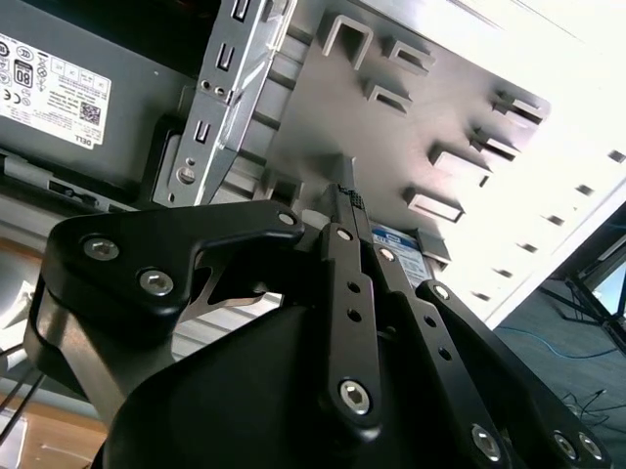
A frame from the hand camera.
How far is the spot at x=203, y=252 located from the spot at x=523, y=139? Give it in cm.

35.3

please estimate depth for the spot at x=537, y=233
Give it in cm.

41.3

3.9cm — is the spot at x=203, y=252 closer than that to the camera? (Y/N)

N

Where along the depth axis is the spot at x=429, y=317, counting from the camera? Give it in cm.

9.7

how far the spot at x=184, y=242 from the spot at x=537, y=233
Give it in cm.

42.3

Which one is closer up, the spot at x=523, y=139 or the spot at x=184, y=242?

spot at x=184, y=242

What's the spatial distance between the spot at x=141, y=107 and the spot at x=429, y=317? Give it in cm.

17.8

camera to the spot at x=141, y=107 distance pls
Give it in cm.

19.9

